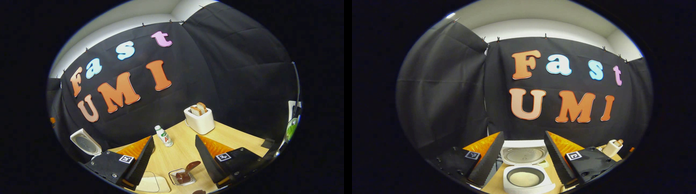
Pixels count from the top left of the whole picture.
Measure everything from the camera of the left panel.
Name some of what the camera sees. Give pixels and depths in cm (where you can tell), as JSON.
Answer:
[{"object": "small white bottle", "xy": [164, 136], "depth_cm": 47.9}, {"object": "white toaster", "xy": [200, 122], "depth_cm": 46.3}, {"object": "small wire chopstick holder", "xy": [173, 175]}, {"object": "dark wooden spoon", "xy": [188, 169]}, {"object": "wooden table", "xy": [236, 137], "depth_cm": 32.6}, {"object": "pale flat container", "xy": [150, 184]}]

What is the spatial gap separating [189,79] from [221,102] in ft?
1.764

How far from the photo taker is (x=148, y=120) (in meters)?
0.813

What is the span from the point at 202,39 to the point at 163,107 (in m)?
1.001

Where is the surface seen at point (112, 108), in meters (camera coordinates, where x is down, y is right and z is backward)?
(0.111, -0.599, -0.686)

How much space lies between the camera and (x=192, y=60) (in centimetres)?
88.6

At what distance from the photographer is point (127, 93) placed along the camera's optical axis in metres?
0.720

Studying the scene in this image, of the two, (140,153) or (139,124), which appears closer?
(140,153)

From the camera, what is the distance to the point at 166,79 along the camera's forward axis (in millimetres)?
822

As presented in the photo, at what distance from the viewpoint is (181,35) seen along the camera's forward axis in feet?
2.643

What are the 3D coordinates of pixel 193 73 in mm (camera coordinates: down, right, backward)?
(-318, 214, -904)

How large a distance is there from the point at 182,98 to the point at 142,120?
0.490 m

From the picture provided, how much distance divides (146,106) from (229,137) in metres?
0.740

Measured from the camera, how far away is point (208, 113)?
18.19 inches

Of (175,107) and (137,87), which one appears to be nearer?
(137,87)

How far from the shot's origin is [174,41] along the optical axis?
2.612ft

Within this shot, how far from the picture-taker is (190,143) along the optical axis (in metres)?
0.467

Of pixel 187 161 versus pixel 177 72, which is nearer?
pixel 187 161
